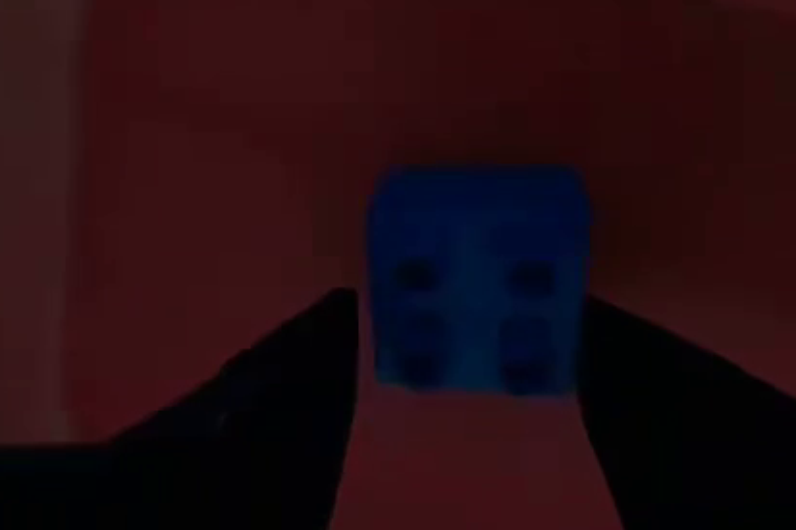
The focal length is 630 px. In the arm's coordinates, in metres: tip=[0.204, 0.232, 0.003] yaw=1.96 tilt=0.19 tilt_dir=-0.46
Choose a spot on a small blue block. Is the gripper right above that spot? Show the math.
Small blue block: pixel (480, 274)
Spot straight below the gripper: (472, 313)
Error right in the picture ≈ 0.002 m
Error up in the picture ≈ 0.015 m
Picture right, in the arm's axes = (cos(yaw), sin(yaw)) = (cos(1.96), sin(1.96)) = (-0.379, 0.925)
Picture up, in the arm's axes = (-sin(yaw), cos(yaw)) = (-0.925, -0.379)
Move = error right × picture right + error up × picture up = 0.002 × (-0.379, 0.925) + 0.015 × (-0.925, -0.379) = (-0.015, -0.004) m
Target = tip + move = (0.204, 0.232) + (-0.015, -0.004) = (0.189, 0.228) m
Length of the move = √((-0.015)² + (-0.004)²) = 0.016 m
Lined up (within 0.02 m)? 0.016 < 0.02, so yes
